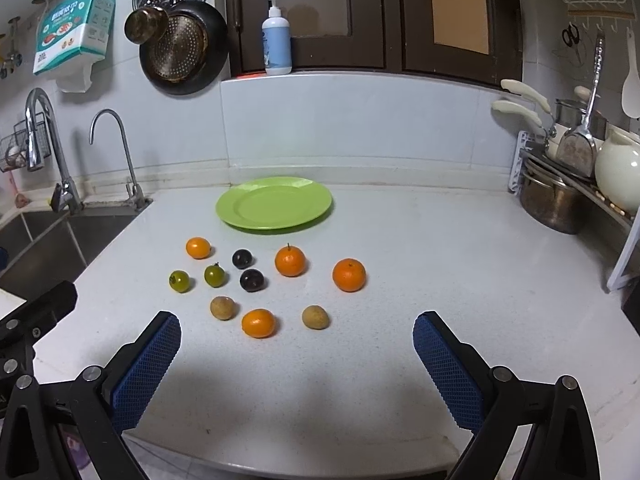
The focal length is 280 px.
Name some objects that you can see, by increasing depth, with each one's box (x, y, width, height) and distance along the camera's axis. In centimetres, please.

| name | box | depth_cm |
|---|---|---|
| dark purple grape | [240, 269, 25, 24] | 33.7 |
| dark purple grape | [232, 249, 21, 21] | 38.0 |
| green plate | [216, 177, 116, 53] | 55.5 |
| metal faucet | [90, 108, 56, 103] | 59.6 |
| metal faucet | [25, 87, 58, 127] | 59.8 |

